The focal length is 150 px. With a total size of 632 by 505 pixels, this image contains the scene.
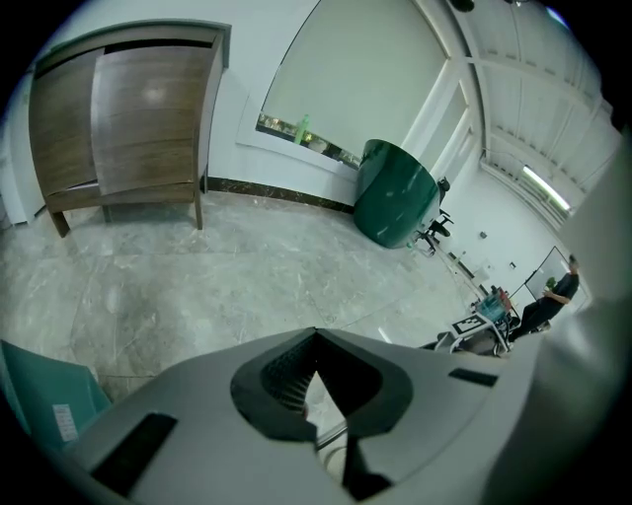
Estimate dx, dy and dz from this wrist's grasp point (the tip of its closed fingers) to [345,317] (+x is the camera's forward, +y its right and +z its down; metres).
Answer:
(0.433, 0.112, 0.188)

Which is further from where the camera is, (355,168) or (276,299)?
(355,168)

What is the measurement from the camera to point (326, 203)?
137.5 cm

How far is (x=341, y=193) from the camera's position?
136.5 cm

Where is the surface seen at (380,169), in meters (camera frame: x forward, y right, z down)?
(0.899, 0.461, -0.594)

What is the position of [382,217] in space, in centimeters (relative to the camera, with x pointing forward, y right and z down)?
(107.7, 53.2, -28.9)

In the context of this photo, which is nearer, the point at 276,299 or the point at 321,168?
the point at 276,299

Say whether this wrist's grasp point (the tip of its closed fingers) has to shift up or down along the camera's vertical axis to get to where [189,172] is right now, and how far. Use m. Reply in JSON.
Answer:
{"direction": "up", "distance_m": 0.347}

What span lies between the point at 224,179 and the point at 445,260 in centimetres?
351.7

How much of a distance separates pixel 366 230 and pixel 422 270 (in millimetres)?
721

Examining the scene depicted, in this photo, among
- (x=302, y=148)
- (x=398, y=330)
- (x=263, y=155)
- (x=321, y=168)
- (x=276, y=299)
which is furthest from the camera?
(x=321, y=168)

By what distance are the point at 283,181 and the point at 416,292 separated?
4.145 feet

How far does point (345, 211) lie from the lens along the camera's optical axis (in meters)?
1.55

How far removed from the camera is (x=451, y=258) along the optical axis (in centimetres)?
292.7

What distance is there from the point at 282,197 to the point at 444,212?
2221 mm

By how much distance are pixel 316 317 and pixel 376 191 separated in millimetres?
967

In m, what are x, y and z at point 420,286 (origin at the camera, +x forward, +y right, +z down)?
(1.014, 0.833, 0.251)

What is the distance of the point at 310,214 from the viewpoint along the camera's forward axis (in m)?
1.14

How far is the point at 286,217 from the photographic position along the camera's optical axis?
0.96m

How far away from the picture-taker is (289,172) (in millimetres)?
1017

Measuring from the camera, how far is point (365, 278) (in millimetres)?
790

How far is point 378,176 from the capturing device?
938 mm

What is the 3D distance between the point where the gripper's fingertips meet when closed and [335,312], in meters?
0.47

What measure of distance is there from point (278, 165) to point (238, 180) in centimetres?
30.2

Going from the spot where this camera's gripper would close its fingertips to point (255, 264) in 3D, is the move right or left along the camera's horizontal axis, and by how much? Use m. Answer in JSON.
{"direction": "left", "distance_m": 0.239}

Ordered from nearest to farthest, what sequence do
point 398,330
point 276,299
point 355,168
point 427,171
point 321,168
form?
point 276,299 < point 398,330 < point 427,171 < point 321,168 < point 355,168

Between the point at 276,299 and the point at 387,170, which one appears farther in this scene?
the point at 387,170
